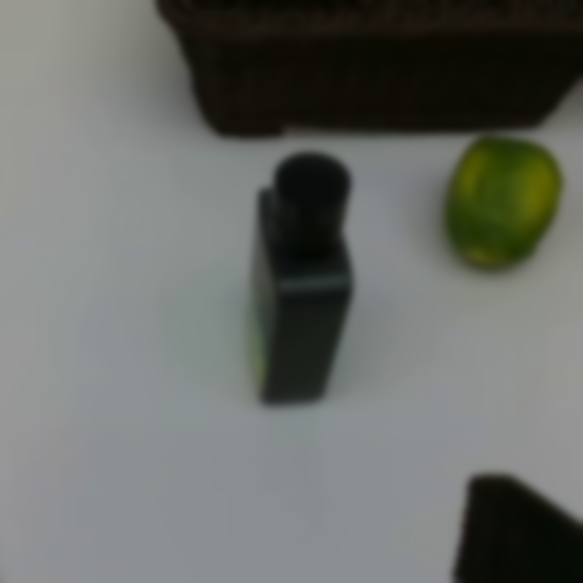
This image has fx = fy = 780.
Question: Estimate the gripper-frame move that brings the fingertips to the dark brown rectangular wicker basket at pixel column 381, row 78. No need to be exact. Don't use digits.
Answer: Right: eleven centimetres; up: two centimetres; forward: forty centimetres.

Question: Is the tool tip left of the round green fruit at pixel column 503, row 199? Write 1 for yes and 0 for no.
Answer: 1

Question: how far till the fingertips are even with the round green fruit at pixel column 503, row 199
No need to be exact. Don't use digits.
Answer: Thirty-two centimetres.

